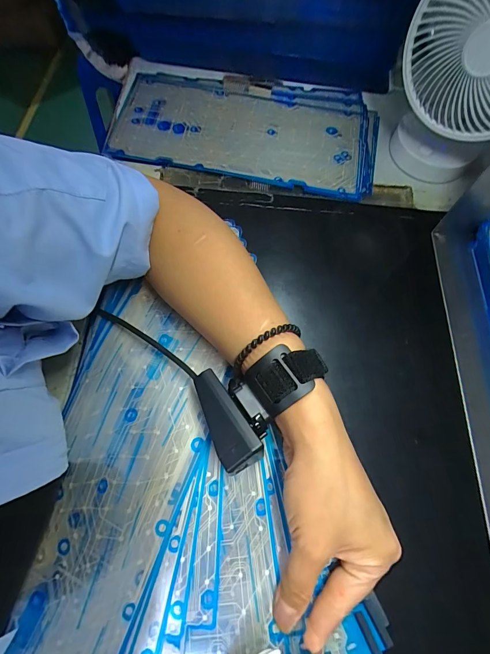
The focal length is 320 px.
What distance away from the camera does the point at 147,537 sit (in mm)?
228

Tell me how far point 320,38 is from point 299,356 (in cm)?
42.7

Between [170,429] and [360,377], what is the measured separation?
177mm

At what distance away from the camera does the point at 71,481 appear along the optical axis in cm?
25.2

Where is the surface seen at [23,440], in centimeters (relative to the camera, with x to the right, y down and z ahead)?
(-13.9, 7.1, 20.2)

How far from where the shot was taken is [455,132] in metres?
0.322

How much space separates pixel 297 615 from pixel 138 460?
144 mm

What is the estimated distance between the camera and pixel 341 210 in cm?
37.0

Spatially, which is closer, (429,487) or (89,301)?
(89,301)

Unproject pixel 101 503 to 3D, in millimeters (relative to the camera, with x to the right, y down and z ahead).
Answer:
(-108, 133, 242)

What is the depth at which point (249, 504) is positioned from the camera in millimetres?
232

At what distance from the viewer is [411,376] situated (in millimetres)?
304

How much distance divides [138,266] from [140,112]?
28.3 centimetres

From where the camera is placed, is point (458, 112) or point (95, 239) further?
point (458, 112)

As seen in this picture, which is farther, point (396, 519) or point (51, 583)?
point (396, 519)

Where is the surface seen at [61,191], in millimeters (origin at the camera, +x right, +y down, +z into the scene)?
(-110, -81, 192)

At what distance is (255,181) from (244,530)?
0.346 m

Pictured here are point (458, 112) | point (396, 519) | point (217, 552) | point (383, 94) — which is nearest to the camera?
point (217, 552)

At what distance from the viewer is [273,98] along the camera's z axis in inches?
16.51

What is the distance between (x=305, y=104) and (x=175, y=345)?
366 millimetres

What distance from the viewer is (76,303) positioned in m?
0.219

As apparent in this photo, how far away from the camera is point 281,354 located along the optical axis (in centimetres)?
20.8

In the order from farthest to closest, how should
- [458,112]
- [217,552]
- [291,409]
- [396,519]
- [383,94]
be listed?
[383,94] → [458,112] → [396,519] → [217,552] → [291,409]
